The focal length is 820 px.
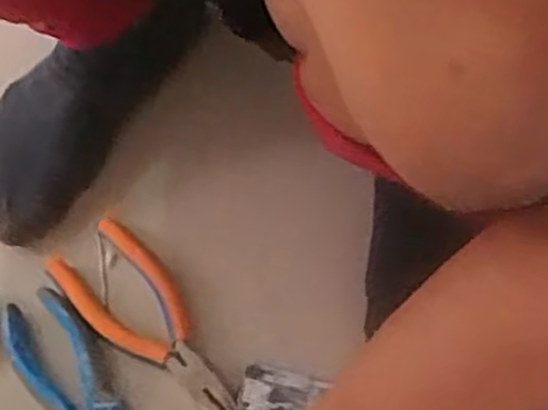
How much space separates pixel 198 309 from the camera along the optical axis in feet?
1.995

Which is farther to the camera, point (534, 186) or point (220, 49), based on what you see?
point (220, 49)

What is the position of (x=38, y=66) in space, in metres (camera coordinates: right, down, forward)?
(-0.182, -0.108, 0.662)

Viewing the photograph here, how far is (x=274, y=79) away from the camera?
2.310 feet

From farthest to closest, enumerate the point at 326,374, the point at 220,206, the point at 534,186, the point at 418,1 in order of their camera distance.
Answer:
1. the point at 220,206
2. the point at 326,374
3. the point at 534,186
4. the point at 418,1

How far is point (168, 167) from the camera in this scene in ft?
2.171

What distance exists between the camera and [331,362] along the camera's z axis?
0.590 m

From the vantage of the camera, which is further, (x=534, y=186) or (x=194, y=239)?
(x=194, y=239)

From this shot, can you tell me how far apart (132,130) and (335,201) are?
0.171 metres

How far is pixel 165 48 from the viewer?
68.5 cm

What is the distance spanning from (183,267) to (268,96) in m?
0.168

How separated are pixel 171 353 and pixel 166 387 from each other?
0.079ft

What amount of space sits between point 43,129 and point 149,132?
79mm

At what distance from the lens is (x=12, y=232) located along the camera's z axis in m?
0.622

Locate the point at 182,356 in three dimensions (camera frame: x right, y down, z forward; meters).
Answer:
(-0.063, 0.105, 0.580)

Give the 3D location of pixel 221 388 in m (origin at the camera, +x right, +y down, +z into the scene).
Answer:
(-0.036, 0.126, 0.572)

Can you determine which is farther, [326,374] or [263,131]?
[263,131]

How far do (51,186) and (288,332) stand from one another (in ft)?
0.687

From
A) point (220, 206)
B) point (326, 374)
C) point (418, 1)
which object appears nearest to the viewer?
point (418, 1)

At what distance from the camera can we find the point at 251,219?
25.79 inches

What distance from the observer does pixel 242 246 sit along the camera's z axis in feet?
2.106

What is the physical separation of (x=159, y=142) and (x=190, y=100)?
0.045 m

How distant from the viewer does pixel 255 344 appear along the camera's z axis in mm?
594
